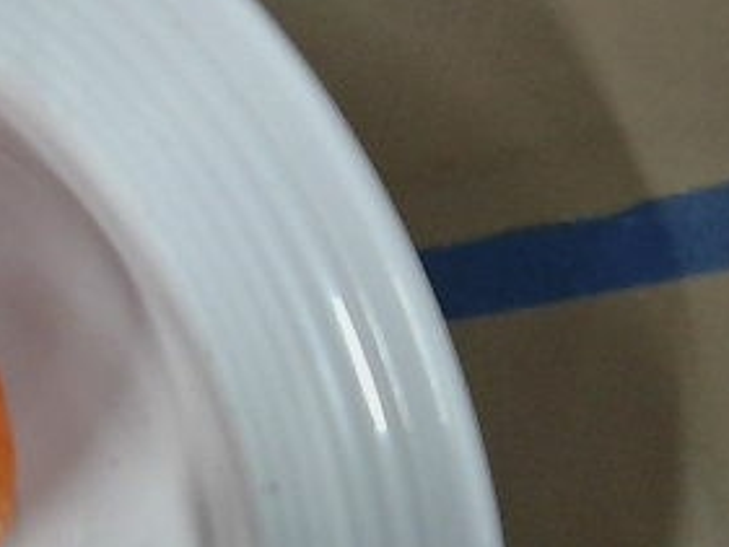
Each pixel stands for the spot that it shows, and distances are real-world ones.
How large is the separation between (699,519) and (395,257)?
0.055 m

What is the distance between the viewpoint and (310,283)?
13.1 cm

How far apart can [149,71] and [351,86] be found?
0.033 m

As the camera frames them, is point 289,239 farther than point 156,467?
No

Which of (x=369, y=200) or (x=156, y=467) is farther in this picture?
(x=156, y=467)

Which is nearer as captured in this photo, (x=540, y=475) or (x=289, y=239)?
(x=289, y=239)

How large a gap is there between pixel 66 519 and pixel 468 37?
0.092 meters

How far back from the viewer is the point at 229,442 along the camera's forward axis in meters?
0.142

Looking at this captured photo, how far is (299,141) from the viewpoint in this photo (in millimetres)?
127

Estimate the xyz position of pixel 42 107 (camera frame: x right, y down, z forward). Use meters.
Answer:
(-0.040, -0.021, 0.145)

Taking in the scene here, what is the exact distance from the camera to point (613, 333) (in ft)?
0.497

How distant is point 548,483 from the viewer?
0.516ft

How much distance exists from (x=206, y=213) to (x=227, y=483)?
34 mm

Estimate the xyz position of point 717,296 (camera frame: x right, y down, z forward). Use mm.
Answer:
(41, 3, 147)

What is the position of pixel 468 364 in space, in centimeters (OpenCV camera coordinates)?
(1.3, 1.2, 15.9)

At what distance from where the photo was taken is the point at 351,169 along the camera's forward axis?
0.411 ft

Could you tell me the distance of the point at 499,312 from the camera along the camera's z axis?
0.512 ft

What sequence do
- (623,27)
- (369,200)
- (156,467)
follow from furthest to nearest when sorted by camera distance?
1. (156,467)
2. (623,27)
3. (369,200)

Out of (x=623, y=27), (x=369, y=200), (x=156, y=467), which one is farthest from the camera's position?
(x=156, y=467)

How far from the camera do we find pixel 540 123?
0.151 metres

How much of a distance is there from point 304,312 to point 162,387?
37 mm

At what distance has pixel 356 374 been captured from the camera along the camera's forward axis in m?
0.130
